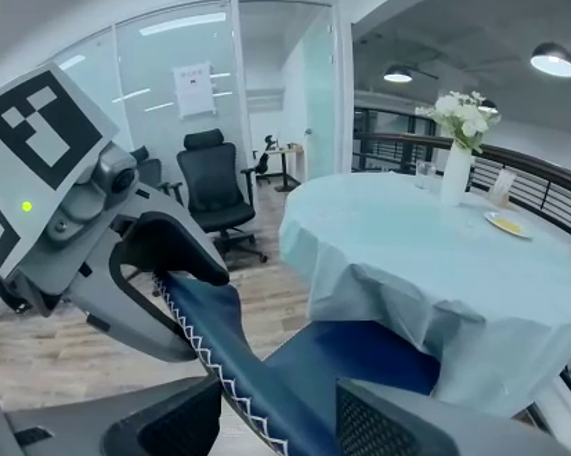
* **the point at [344, 155] / the point at [187, 445] distance (cm):** 246.7
* **distance from the point at [302, 228] to the point at [314, 223] (cm):** 2.8
* **farther target (the point at [344, 155], the point at [302, 228]):** point at [344, 155]
* **the point at [336, 266] depth (from camera) (cm):** 34.9
* **lens-to-point at [161, 107] distance (cm):** 167.0
* **the point at [336, 266] / the point at [161, 107] distance (cm):** 214.6
* **distance from camera to the point at [314, 223] (cm):** 43.9
* **the point at [187, 445] vs the point at [353, 125] nearer camera:** point at [187, 445]
